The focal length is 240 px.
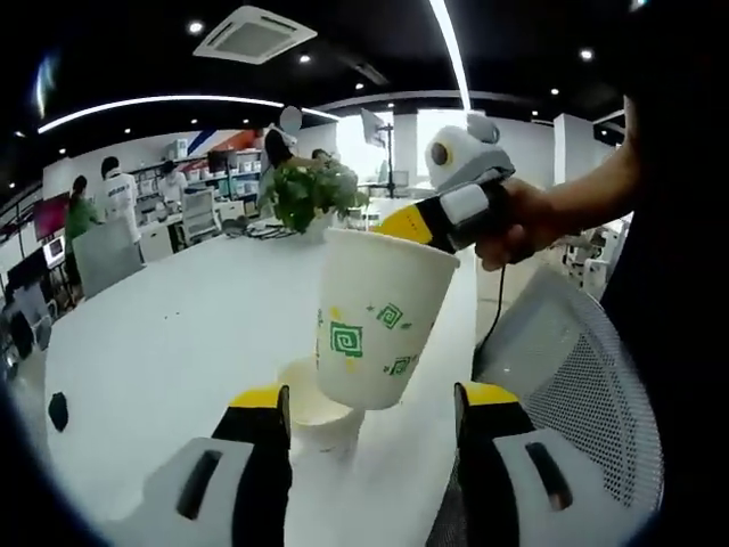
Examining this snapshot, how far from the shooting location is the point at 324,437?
150 mm

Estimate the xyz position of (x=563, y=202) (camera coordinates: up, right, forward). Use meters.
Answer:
(0.075, 0.205, 0.187)

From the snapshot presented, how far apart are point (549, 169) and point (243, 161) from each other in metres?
7.13

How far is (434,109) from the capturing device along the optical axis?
4.64m

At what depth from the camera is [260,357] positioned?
1.111 ft

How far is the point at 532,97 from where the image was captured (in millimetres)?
2921

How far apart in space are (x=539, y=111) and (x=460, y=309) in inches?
229.36

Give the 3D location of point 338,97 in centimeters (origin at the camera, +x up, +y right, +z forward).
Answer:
(418.6, -75.0, 461.1)

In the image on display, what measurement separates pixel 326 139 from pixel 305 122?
894 millimetres

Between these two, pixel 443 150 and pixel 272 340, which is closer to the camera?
pixel 443 150

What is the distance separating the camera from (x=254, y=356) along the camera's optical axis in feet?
1.11

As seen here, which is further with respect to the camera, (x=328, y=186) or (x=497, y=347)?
(x=328, y=186)

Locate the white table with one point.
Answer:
(160, 352)

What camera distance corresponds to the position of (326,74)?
340.4cm

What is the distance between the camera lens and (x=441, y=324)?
16.41 inches

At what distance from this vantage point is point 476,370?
332 mm

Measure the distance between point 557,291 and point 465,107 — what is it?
18.767ft

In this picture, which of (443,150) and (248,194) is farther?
(248,194)
